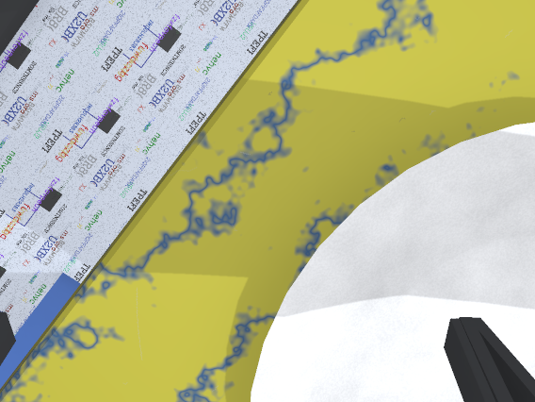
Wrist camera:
How far ahead of the fingertips is the plate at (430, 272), measured along the gripper's pointing direction, in m? Just the number.
=> 0.083
Tell me the sideways distance I'd have to cover to line up with the plate. (Unit: m) Just the number. Count right as positive.
=> +0.069
Please check if the fingers are aligned to the point at (424, 183) within 0.025m. Write 1 for yes and 0 for no.
=> 0
what sideways move puts the gripper in line with the point at (308, 325), in m? Just the number. Count right as positive.
=> +0.021
Along the approach direction, how far must the gripper still advance to reach the point at (308, 325), in m? Just the number.
=> 0.061
